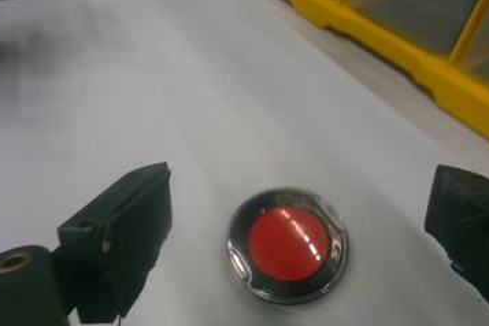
[request] Width of the round red-centred container seen at <286, 234> greater than 3 inches? Answer yes or no.
[reply] No.
[request] Which sits further from the lens, the round red-centred container seen at <286, 234> or the yellow organiser seen at <473, 44>?
[reply] yellow organiser
